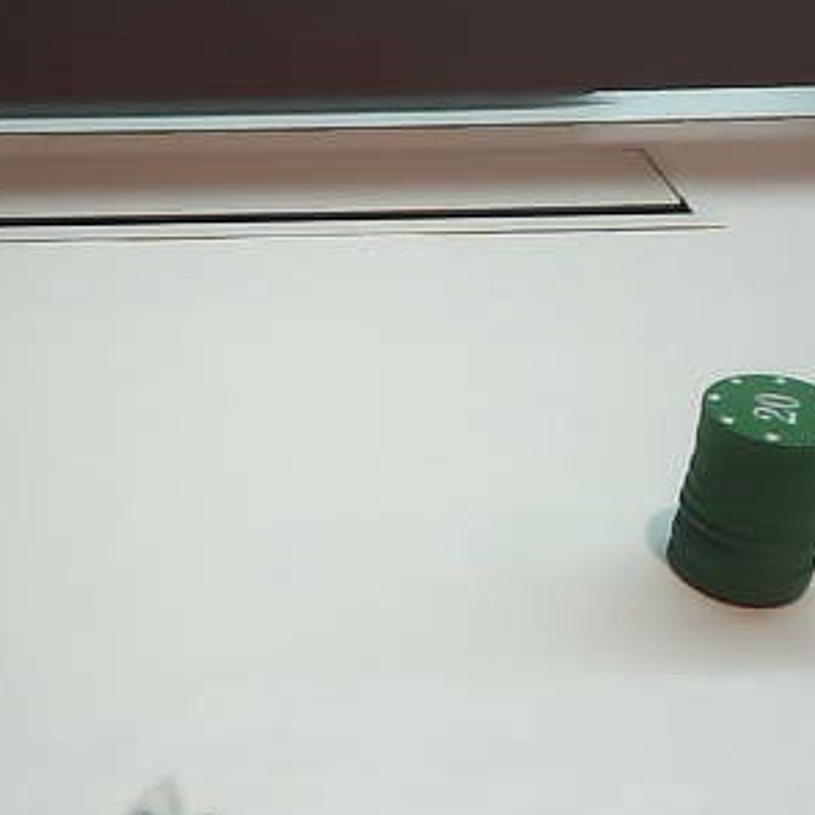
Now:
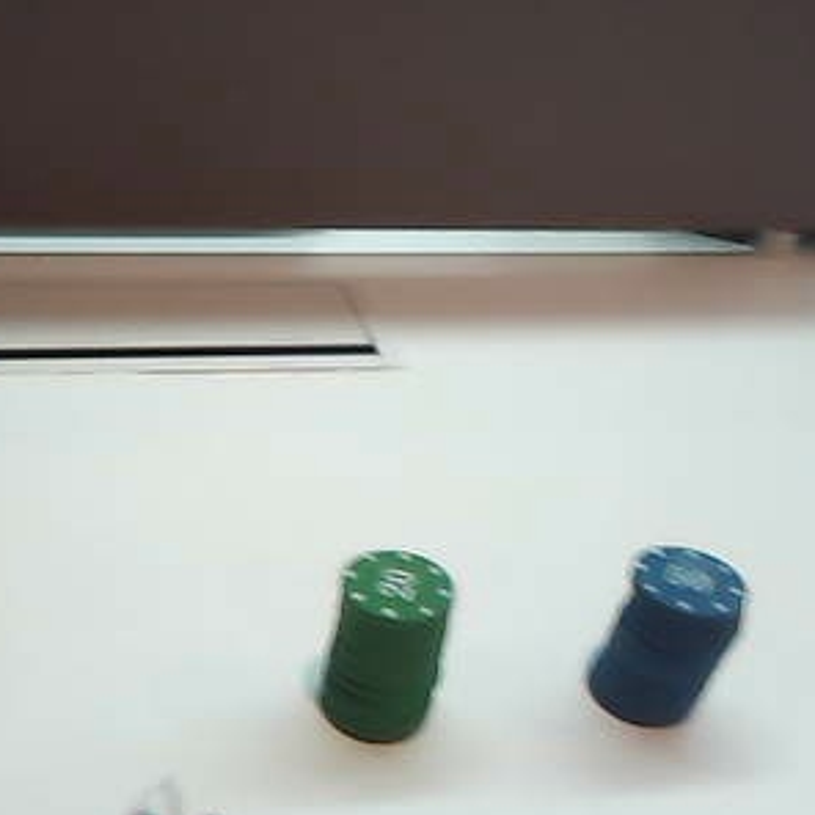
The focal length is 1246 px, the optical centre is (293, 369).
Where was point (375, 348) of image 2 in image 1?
[687, 207]
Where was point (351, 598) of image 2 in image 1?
[716, 422]
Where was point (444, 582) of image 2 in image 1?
out of view
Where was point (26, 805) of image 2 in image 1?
[337, 649]
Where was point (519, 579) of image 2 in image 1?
out of view
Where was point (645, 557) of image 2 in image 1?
out of view
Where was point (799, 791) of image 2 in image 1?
out of view
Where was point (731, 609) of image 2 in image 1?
out of view
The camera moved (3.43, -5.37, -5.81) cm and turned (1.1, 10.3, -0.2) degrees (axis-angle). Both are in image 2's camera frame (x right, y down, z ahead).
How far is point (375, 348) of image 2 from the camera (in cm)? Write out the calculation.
In image 1: (687, 207)
Lens distortion: small
Without the rotation = (687, 207) rotated by (-1.1, -10.3, 0.2) degrees = (451, 238)
Shift in y = 238 - 348 = -110 px
Pixels from centre = 238 - 369 = -131 px
Depth = (focal length * move down - pixels from centre * move ahead) / shift = (1246 * (-5.37) - (-131) * (-5.81)) / (-110) = (-6691.02 - 761.11) / (-110) = -7452.13 / (-110) = 67.7 cm
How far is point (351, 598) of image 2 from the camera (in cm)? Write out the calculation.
In image 1: (716, 422)
Lens distortion: small
Without the rotation = (716, 422) rotated by (-1.1, -10.3, 0.2) degrees = (478, 444)
Shift in y = 444 - 598 = -154 px
Pixels from centre = 444 - 369 = 75 px
Depth = (focal length * move down - pixels from centre * move ahead) / shift = (1246 * (-5.37) - 75 * (-5.81)) / (-154) = (-6691.02 - (-435.75)) / (-154) = -6255.27 / (-154) = 40.6 cm
